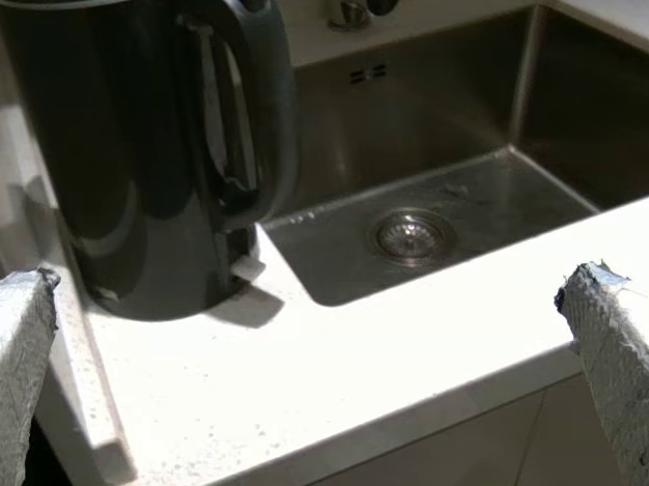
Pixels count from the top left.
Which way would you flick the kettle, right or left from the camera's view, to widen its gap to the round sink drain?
Left
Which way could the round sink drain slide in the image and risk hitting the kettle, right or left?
Left
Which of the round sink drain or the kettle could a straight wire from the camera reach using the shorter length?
The kettle
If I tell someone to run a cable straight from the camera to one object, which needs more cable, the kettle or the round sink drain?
The round sink drain
